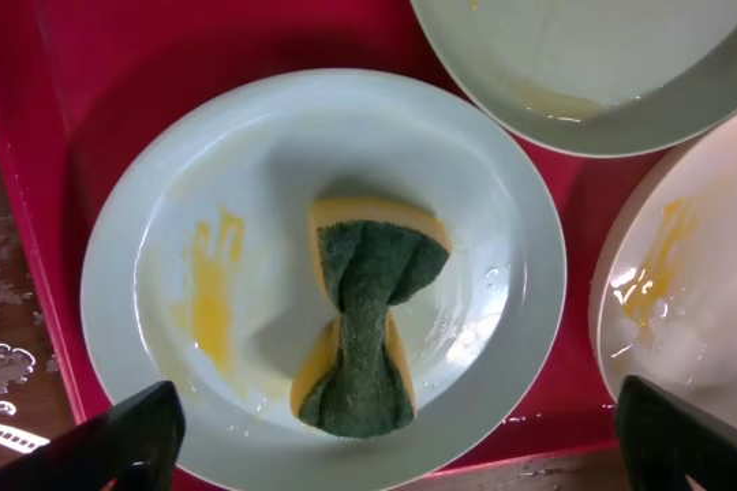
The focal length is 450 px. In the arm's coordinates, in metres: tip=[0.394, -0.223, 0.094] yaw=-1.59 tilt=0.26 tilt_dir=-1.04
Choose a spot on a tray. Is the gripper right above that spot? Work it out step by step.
Tray: at (93, 68)
Where the gripper would land: (359, 282)
Gap right in the image ~ -0.083 m
Gap up in the image ~ 0.070 m
Image right, in the arm's axes = (cos(yaw), sin(yaw)) = (cos(-1.59), sin(-1.59)) = (-0.019, -1.000)
Image up, in the arm's axes = (-sin(yaw), cos(yaw)) = (1.000, -0.019)
Move = gap right * image right + gap up * image up = -0.083 * (-0.019, -1.000) + 0.070 * (1.000, -0.019) = (0.072, 0.082) m
Goal = tip + move = (0.394, -0.223) + (0.072, 0.082) = (0.466, -0.141) m
Distance to move = sqrt(0.072**2 + 0.082**2) = 0.109 m
Lined up (within 0.02 m)? 0.109 >= 0.02, so no
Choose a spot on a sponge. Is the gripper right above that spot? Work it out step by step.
Sponge: at (381, 250)
Where the gripper would land: (359, 282)
Gap right in the image ~ 0.008 m
Gap up in the image ~ 0.011 m
Image right, in the arm's axes = (cos(yaw), sin(yaw)) = (cos(-1.59), sin(-1.59)) = (-0.019, -1.000)
Image up, in the arm's axes = (-sin(yaw), cos(yaw)) = (1.000, -0.019)
Move = gap right * image right + gap up * image up = 0.008 * (-0.019, -1.000) + 0.011 * (1.000, -0.019) = (0.011, -0.008) m
Goal = tip + move = (0.394, -0.223) + (0.011, -0.008) = (0.405, -0.231) m
Distance to move = sqrt(0.011**2 + (-0.008)**2) = 0.014 m
Lined up (within 0.02 m)? 0.014 < 0.02, so yes
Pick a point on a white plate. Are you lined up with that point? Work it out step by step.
White plate: at (311, 135)
Where the gripper would land: (359, 282)
Gap right in the image ~ -0.013 m
Gap up in the image ~ 0.048 m
Image right, in the arm's axes = (cos(yaw), sin(yaw)) = (cos(-1.59), sin(-1.59)) = (-0.019, -1.000)
Image up, in the arm's axes = (-sin(yaw), cos(yaw)) = (1.000, -0.019)
Move = gap right * image right + gap up * image up = -0.013 * (-0.019, -1.000) + 0.048 * (1.000, -0.019) = (0.048, 0.012) m
Goal = tip + move = (0.394, -0.223) + (0.048, 0.012) = (0.442, -0.211) m
Distance to move = sqrt(0.048**2 + 0.012**2) = 0.049 m
Lined up (within 0.02 m)? 0.049 >= 0.02, so no
